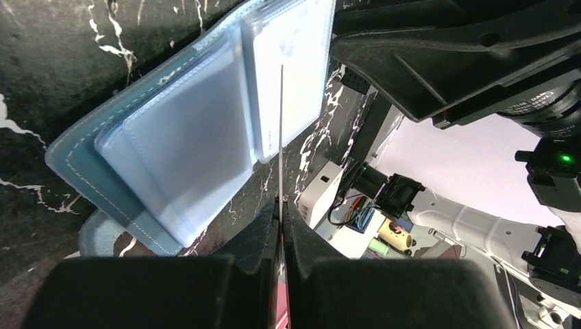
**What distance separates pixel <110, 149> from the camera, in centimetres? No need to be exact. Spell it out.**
nine centimetres

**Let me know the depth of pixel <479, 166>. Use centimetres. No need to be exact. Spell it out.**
seventy-six centimetres

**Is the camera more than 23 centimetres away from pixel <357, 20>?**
nope

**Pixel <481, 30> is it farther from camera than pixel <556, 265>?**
nope

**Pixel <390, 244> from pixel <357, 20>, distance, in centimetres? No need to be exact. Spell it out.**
three hundred twenty-six centimetres

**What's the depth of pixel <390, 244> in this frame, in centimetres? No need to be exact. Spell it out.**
three hundred twelve centimetres

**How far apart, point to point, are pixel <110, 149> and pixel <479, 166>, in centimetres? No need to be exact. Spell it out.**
eighty-seven centimetres

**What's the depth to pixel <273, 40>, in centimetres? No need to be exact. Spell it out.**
thirteen centimetres

